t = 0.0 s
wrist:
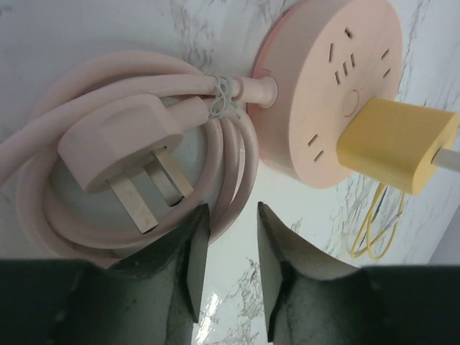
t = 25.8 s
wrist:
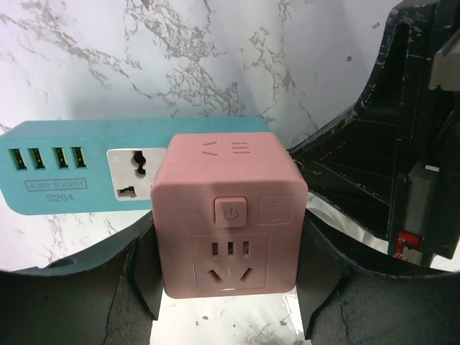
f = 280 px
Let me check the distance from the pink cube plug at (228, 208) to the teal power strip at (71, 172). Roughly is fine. It comes to 10 cm.
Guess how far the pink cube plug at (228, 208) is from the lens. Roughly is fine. The depth is 10 cm.
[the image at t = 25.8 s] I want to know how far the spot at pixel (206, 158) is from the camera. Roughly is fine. 12 cm, roughly.
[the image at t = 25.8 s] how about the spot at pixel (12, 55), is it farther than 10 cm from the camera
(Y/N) Y
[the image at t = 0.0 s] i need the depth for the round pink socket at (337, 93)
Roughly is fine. I'd say 13 cm.
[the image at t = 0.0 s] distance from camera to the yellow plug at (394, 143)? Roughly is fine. I'd say 13 cm.
